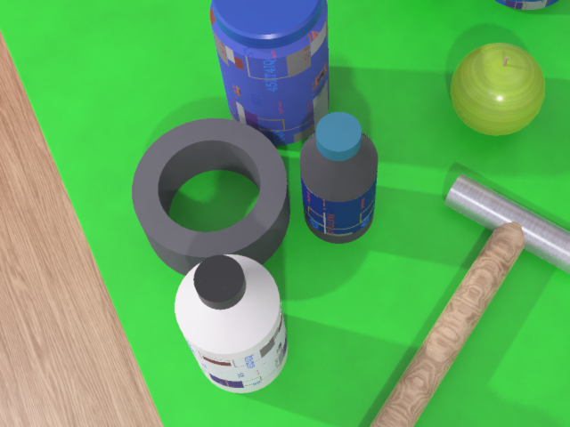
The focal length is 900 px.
Give me the difference in range between the spot at pixel (268, 76) and the bottle located at (233, 322), the first being farther. Answer: 8.9 cm.
What's the depth to the spot at pixel (206, 40)? Answer: 77.5 cm, roughly.
the spot at pixel (482, 122) vs the spot at pixel (52, 160), which is further away Answer: The spot at pixel (52, 160) is the more distant one.
Ranking the spot at pixel (54, 390) and the spot at pixel (475, 307) by distance from the camera, which comes out farther? Answer: The spot at pixel (54, 390) sits farther back.
need distance the bottle located at (233, 322) to the spot at pixel (93, 216) Answer: Somewhere around 21.5 cm.
What's the camera's distance to the spot at pixel (93, 216)? Answer: Looks like 70.9 cm.
Please compute the straight-line distance between the spot at pixel (54, 390) and the spot at pixel (475, 307). Answer: About 100.7 cm.
